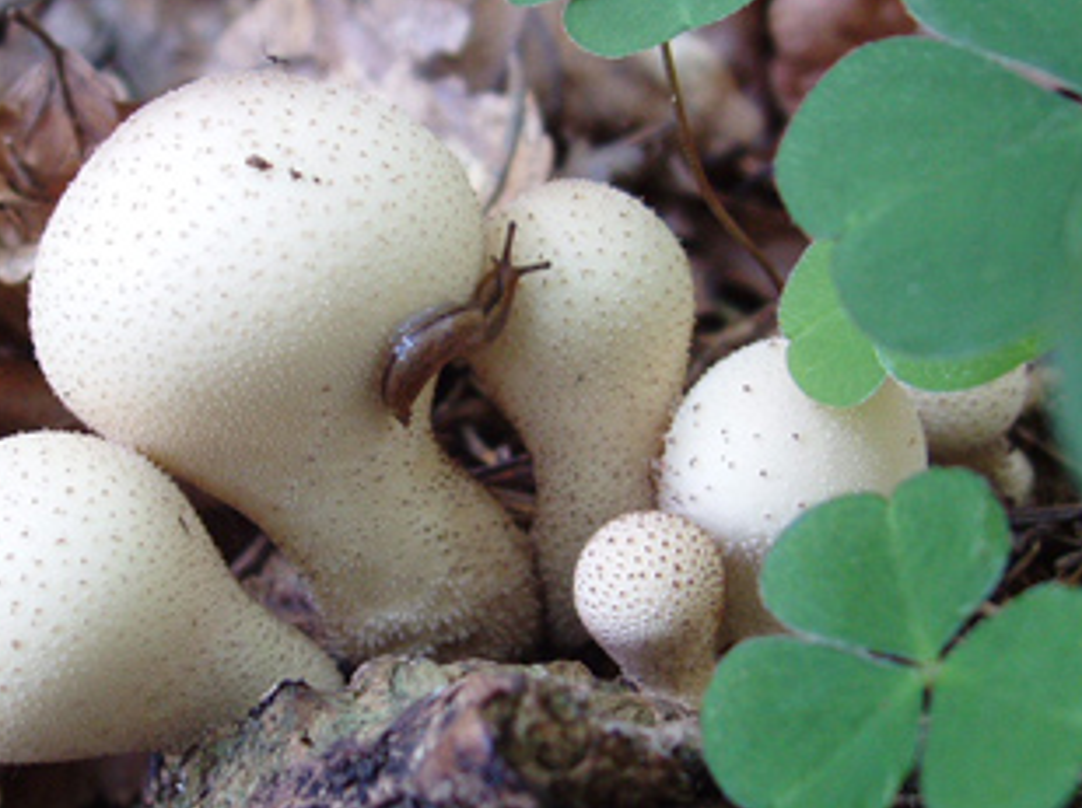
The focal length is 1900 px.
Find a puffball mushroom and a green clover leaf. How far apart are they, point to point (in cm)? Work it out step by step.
Puffball mushroom: pixel (285, 344), depth ≈ 14.2 cm
Green clover leaf: pixel (996, 54), depth ≈ 12.7 cm
Offset across the image ≈ 5.2 cm
Depth offset = 14.2 - 12.7 = 1.5 cm
Straight-line distance = √(offset across the image² + depth offset²) = √(5.2² + 1.5²) = 5.4 cm
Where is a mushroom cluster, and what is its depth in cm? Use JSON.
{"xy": [323, 435], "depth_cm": 15.1}
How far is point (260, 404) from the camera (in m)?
0.146
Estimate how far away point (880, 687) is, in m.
0.119
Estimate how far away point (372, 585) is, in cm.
16.4
